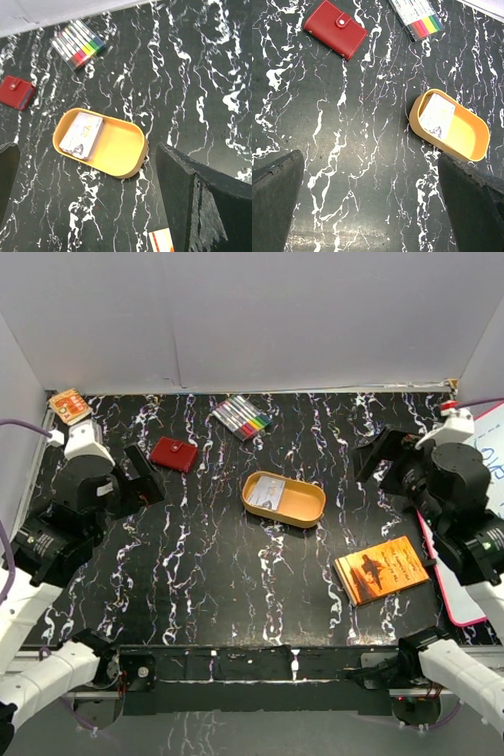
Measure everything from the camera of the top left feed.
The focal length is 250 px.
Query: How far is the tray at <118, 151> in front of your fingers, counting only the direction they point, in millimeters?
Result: 179 millimeters
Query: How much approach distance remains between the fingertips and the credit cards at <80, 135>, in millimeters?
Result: 214 millimeters
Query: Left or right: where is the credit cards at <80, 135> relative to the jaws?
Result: left
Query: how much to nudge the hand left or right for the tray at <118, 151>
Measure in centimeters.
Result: right by 5.0 centimeters
